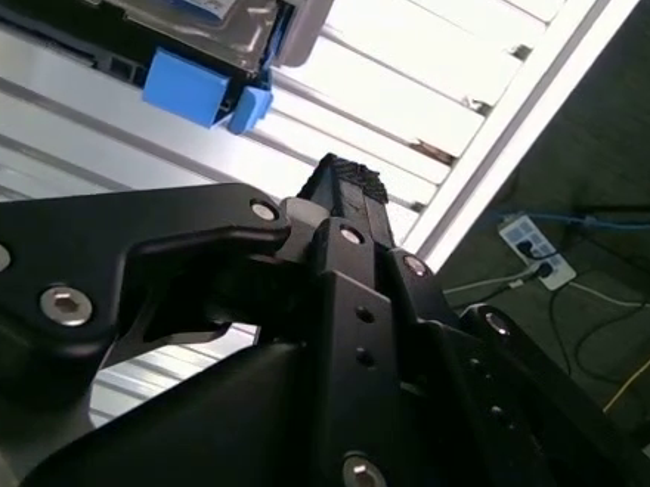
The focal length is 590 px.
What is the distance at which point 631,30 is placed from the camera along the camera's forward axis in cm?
113.0

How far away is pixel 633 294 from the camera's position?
1.49 meters

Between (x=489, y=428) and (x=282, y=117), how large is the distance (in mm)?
316

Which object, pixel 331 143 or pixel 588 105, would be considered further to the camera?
pixel 588 105

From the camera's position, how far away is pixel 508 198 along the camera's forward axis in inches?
52.83

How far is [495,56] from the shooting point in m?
0.35

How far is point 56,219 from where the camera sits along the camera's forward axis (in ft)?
0.27

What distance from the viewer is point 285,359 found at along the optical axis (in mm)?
87

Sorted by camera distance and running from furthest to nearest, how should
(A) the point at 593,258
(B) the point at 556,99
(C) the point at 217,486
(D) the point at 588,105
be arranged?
(A) the point at 593,258 > (D) the point at 588,105 > (B) the point at 556,99 > (C) the point at 217,486

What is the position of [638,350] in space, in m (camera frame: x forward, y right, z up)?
(1.592, 0.839, -0.286)

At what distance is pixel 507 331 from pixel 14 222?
92 millimetres

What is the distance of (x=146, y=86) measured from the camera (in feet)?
0.65

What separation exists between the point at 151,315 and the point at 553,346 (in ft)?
5.39

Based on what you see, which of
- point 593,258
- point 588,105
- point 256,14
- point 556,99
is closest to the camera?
point 256,14

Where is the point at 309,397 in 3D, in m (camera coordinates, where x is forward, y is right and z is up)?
(0.075, -0.002, -0.020)

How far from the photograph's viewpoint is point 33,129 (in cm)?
38.1

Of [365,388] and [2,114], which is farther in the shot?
[2,114]

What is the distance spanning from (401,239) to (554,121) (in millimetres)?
952

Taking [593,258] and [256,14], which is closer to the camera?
[256,14]

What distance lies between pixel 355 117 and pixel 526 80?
0.350 feet

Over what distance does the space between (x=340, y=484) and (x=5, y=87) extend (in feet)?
1.27

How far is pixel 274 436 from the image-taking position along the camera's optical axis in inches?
2.87

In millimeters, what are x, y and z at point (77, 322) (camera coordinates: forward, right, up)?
(69, -29, -9)
